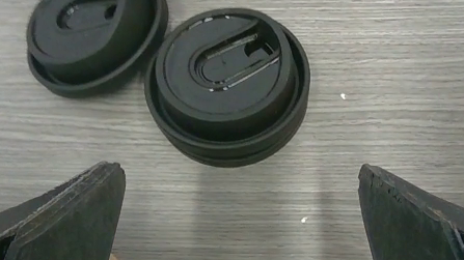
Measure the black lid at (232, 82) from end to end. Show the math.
True span ~ 8.2 cm
Edge pixels: (187, 154), (271, 20)
Span in pixels = sqrt((271 - 187)**2 + (154 - 20)**2) = 158 px
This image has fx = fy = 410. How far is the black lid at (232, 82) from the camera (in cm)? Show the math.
Distance from the camera = focal length * true span / span in pixels = 410 * 8.2 / 158 = 21.3 cm
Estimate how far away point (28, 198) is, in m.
0.23
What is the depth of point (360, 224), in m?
0.21
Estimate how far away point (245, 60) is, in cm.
20.8
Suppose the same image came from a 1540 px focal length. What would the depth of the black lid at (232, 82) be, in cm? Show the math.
Distance from the camera = focal length * true span / span in pixels = 1540 * 8.2 / 158 = 79.9 cm
